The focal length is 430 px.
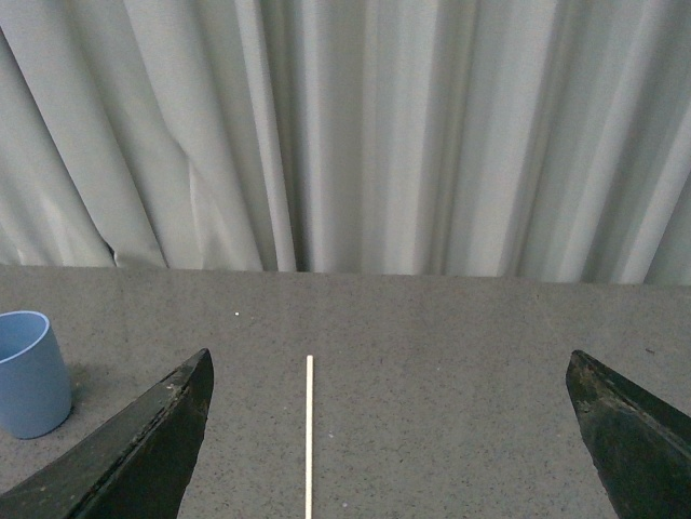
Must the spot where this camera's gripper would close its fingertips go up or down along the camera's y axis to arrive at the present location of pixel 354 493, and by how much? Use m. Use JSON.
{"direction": "down", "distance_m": 0.174}

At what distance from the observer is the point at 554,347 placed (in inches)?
20.87

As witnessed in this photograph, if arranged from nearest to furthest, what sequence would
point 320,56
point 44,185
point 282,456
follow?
point 282,456, point 320,56, point 44,185

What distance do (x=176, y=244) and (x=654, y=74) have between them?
70.7cm

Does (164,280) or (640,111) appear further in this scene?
(164,280)

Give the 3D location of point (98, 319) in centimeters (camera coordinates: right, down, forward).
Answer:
(-33.3, 7.4, 57.5)

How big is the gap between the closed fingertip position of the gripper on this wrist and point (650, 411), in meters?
0.053

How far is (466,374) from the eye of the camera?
488mm

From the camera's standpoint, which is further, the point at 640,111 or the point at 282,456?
the point at 640,111

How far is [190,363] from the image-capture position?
0.297 ft

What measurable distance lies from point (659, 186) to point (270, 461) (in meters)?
0.612

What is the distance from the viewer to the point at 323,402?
1.491ft

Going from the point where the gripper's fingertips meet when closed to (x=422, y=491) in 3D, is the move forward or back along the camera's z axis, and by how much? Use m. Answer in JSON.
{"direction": "forward", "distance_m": 0.267}

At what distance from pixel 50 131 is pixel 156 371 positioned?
0.339 m

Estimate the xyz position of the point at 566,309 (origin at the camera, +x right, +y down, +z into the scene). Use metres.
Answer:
(0.309, 0.063, 0.599)

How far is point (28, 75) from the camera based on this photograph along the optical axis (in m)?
0.505

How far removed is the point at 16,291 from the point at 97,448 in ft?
2.365

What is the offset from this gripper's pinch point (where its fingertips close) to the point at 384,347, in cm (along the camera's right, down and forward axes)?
(4.0, 7.9, 42.9)

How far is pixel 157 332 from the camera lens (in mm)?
553

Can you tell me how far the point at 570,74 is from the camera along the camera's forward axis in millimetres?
561

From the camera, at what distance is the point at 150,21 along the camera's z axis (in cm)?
47.3

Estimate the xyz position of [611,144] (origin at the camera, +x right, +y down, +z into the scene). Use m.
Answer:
(0.349, -0.158, 0.560)

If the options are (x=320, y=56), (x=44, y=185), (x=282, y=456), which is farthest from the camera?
(x=44, y=185)

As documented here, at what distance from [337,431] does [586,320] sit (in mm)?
379

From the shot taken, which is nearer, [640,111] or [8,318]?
[8,318]

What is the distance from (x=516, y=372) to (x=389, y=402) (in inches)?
6.17

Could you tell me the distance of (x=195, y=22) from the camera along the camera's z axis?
0.496 metres
